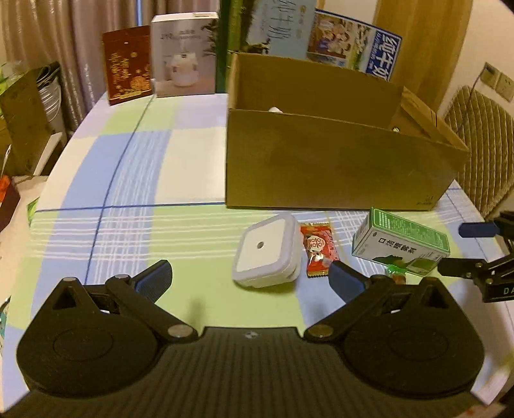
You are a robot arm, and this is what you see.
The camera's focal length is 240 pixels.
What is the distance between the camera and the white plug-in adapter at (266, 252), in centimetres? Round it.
20 cm
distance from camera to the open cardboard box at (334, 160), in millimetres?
237 mm
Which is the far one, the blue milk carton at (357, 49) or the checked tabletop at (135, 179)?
the blue milk carton
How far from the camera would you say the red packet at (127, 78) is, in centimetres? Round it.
42 cm
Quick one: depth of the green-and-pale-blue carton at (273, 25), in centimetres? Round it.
40 cm
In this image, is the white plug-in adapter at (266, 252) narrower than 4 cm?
no
